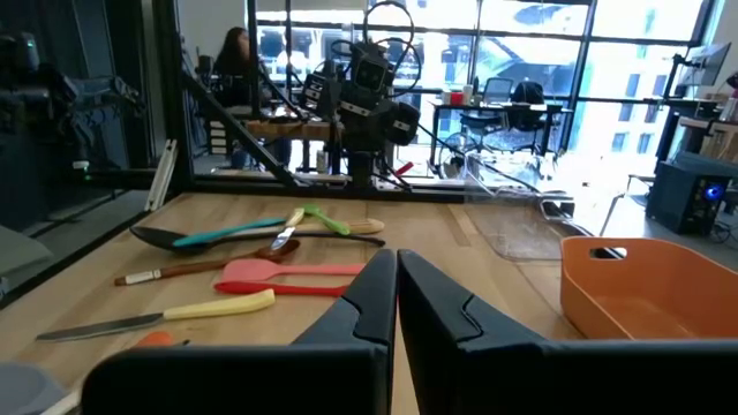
Operator: If the pale-handled knife at 242,304 were pushed sideways toward the image's middle, would it go left or right?
Robot: right
Operator: Swinging the camera right or left: which one points it more away from the pale-handled knife at 242,304?
Robot: right
